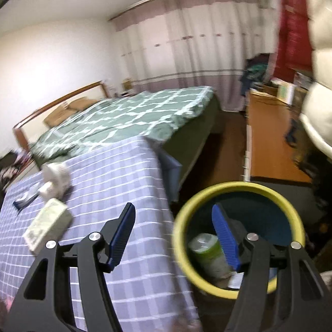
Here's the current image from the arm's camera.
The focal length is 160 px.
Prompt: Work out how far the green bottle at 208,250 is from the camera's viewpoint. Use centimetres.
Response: 25.3 cm

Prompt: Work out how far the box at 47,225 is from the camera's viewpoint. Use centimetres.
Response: 21.2 cm

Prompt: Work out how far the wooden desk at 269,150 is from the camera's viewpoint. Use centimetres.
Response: 56.4 cm

